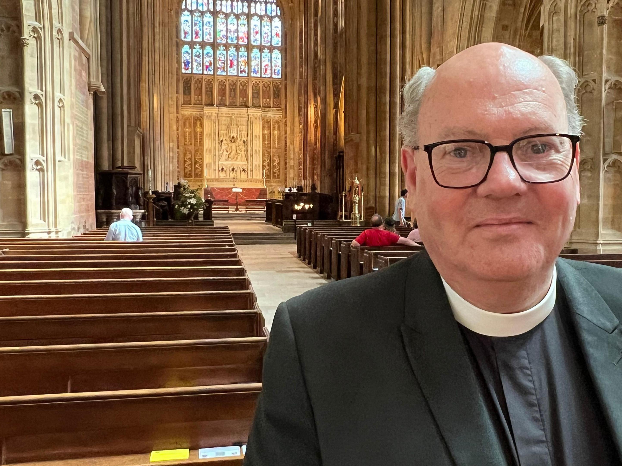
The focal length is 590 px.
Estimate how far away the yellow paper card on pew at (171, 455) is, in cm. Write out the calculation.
Edges: (149, 456), (189, 453)
Actual span: about 15.1 cm
Span in pixels = sqrt((189 - 149)^2 + (456 - 453)^2) = 40 px
Depth = focal length * actual span / span in pixels = 590 * 15.1 / 40 = 222.7 cm
